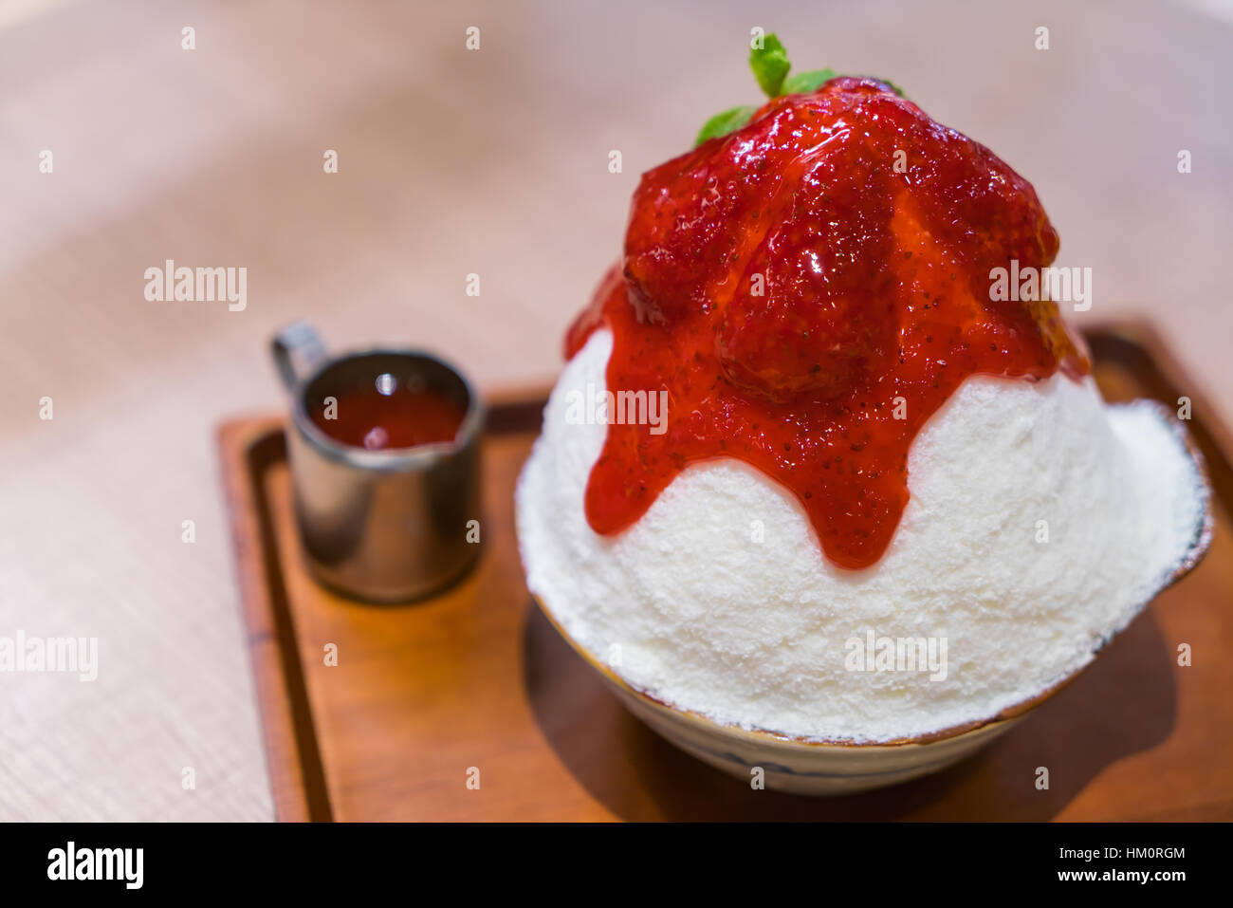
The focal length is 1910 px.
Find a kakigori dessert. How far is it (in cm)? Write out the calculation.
Location: (842, 435)
Opposite edges: (685, 155), (1000, 712)
Span in the image = √((1000 - 685)² + (712 - 155)²) = 640 px
Physical span ≈ 13.5 cm
Depth = focal length × physical span / span in the image = 1910 × 13.5 / 640 = 40.3 cm
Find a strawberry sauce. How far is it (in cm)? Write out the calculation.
Location: (818, 306)
Opposite edges: (588, 484), (1006, 165)
Span in the image = √((1006 - 588)² + (484 - 165)²) = 526 px
Physical span ≈ 11.0 cm
Depth = focal length × physical span / span in the image = 1910 × 11.0 / 526 = 39.9 cm
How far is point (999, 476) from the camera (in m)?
0.399
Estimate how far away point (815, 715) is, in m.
0.408
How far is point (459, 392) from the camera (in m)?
0.510
